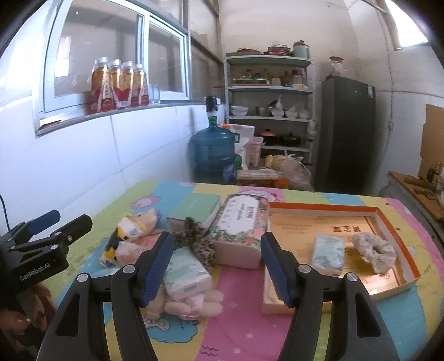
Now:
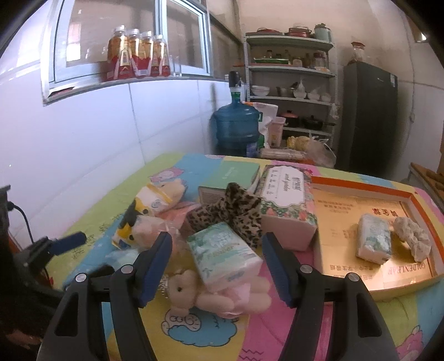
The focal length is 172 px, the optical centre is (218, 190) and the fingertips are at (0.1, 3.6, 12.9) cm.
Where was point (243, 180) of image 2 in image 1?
[202, 212]
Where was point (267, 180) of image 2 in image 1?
[224, 210]
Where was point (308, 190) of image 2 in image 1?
[260, 217]
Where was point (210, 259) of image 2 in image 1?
[171, 275]
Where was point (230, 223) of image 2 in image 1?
[191, 247]
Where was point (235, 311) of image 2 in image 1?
[191, 315]
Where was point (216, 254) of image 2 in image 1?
[176, 272]
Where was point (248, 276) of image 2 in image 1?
[201, 288]
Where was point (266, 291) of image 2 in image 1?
[218, 301]
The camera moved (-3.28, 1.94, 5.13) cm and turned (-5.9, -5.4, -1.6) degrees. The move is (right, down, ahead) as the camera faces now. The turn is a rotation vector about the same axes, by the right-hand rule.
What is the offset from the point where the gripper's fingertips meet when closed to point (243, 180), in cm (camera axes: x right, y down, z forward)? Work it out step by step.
Same point in image 1: (202, 212)
Lens distortion: small
Corrected for the turn = (202, 212) rotated by (5.9, 5.4, 1.6) degrees = (218, 194)
Parallax in x = 218 - 243 = -25 px
Pixels from centre = 218 - 218 = 0 px
Depth = (focal length · move right - pixels from centre · move ahead) / parallax = (172 · (-3.28) - 0 · 5.13) / (-25) = (-564.16 - 0) / (-25) = -564.16 / (-25) = 22.6 cm
Right of the camera = (x - centre x) · depth / focal length = (243 - 218) · 22.6 / 172 = 3.3 cm
Down from the camera = (y - centre y) · depth / focal length = (180 - 190) · 22.6 / 172 = -1.3 cm
Offset = (right, down, depth) - fingertips = (3.3, -1.3, 22.6) - (0.1, 3.6, 12.9) = (3.2, -4.9, 9.7) cm
Is that point where the fingertips would close? no
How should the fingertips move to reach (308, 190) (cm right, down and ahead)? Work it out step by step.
Same point in image 1: (260, 217)
Lens distortion: too large to triangulate
Depth ≈ 21.5 cm
Right of the camera ≈ 12.5 cm
Down from the camera ≈ 0.0 cm
Offset = (right, down, depth) - fingertips = (12.5, 0.0, 21.5) - (0.1, 3.6, 12.9) = (12.4, -3.6, 8.6) cm
Is that point where the fingertips would close? no
